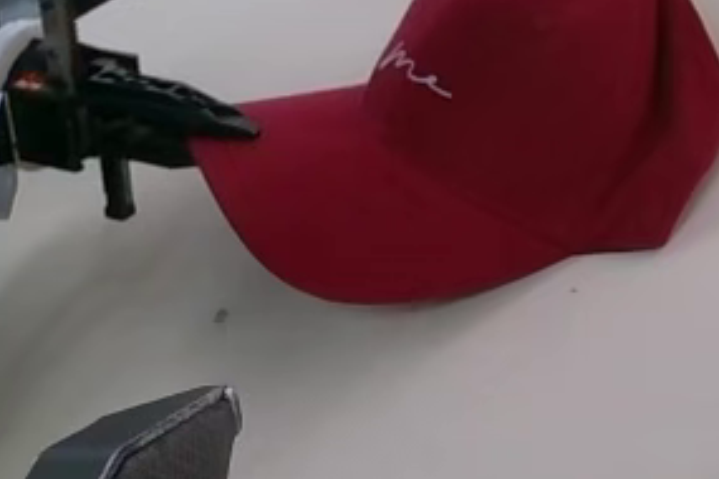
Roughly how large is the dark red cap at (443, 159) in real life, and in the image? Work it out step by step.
Actual span ≈ 21.0 cm
Endpoints: (255, 254), (702, 31)
Span in the image = sqrt((702 - 255)^2 + (254 - 31)^2) = 500 px
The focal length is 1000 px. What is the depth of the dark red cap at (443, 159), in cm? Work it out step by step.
Distance from the camera = focal length * actual span / span in the image = 1000 * 21.0 / 500 = 42.0 cm
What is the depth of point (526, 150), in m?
0.404
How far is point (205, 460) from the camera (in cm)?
9.3
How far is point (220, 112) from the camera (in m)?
0.434
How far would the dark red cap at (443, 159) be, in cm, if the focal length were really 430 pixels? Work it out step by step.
Distance from the camera = focal length * actual span / span in the image = 430 * 21.0 / 500 = 18.1 cm
